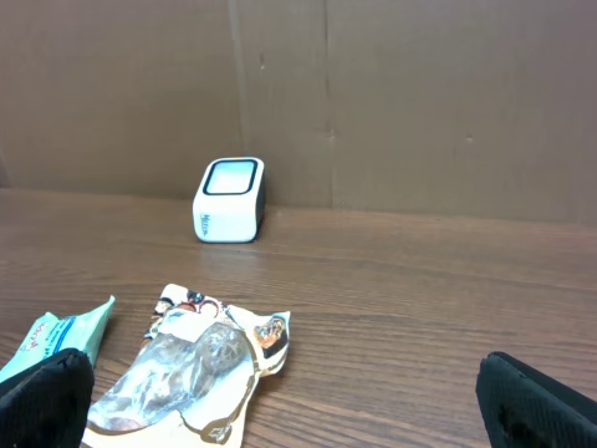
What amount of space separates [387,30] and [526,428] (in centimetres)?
54.6

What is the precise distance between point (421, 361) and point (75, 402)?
1.027 feet

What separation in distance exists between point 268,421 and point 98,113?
67.2 cm

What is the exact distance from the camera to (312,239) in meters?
0.567

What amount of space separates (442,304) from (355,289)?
91 mm

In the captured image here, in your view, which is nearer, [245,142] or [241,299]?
[241,299]

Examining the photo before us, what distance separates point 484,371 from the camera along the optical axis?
94 mm

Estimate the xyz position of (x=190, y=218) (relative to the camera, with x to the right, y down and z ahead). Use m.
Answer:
(-0.177, -0.009, 0.659)

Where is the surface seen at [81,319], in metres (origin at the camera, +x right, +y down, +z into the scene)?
(-0.206, 0.090, 0.375)

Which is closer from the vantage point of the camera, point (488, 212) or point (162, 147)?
point (488, 212)

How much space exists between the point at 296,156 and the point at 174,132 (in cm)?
22.9

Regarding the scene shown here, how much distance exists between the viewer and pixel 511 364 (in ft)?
0.277

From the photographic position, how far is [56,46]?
717mm

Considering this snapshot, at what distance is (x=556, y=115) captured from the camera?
0.515 metres

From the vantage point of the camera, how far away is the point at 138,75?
2.237ft

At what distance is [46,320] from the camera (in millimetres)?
377

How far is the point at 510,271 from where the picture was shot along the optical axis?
464 mm

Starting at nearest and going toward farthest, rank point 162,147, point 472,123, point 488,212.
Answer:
point 472,123, point 488,212, point 162,147

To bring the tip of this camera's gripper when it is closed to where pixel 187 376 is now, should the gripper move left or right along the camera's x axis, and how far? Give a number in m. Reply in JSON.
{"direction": "left", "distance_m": 0.084}

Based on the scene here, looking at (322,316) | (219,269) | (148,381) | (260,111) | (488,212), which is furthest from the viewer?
(260,111)

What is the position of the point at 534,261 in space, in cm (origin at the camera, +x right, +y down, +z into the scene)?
(27.7, 4.5, 48.0)

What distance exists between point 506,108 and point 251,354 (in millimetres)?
447

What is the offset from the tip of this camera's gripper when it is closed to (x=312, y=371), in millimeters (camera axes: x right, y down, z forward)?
(15, 91, 249)

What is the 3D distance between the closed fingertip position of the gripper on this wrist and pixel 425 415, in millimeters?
249

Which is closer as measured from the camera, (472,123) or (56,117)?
(472,123)

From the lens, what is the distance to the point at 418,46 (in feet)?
1.734

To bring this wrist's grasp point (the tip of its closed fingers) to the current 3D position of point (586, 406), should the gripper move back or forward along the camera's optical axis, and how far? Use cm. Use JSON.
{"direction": "back", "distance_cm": 2.7}
